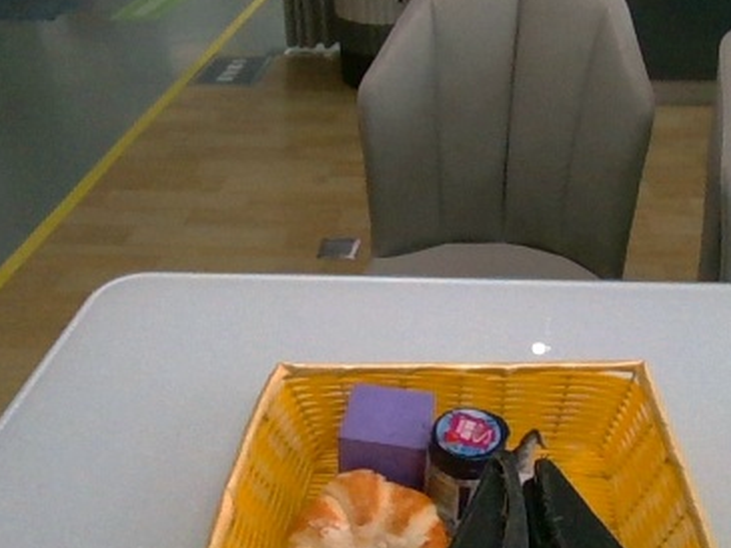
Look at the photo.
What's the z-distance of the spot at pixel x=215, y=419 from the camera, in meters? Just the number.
0.656
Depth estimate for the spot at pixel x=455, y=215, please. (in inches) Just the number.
52.9
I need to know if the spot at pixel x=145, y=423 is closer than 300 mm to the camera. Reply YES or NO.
NO
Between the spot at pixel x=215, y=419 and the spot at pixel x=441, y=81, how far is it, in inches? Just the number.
29.0
